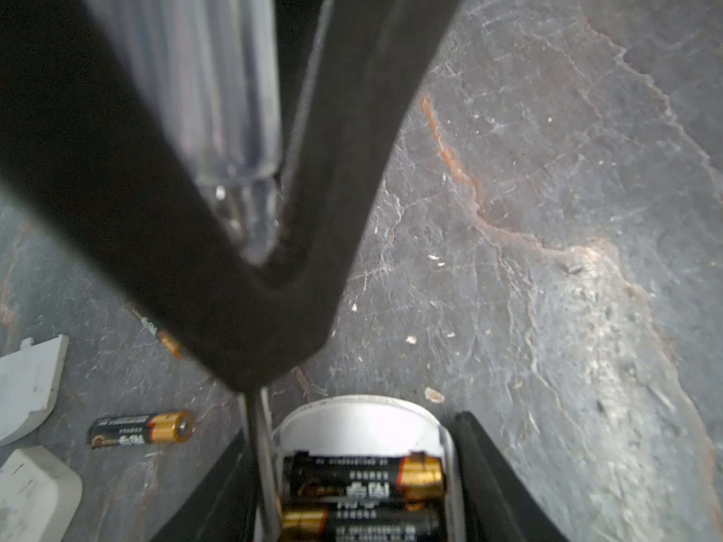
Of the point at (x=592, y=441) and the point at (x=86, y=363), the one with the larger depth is the point at (x=86, y=363).
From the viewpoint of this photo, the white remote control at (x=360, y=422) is 9.2 cm away.
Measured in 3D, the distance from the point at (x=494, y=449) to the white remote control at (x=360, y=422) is 3.7 cm.
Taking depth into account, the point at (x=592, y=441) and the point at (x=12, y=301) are 28.9 cm apart.
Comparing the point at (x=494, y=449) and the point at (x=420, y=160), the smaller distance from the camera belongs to the point at (x=494, y=449).
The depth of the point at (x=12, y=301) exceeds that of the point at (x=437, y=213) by 5.0 cm.
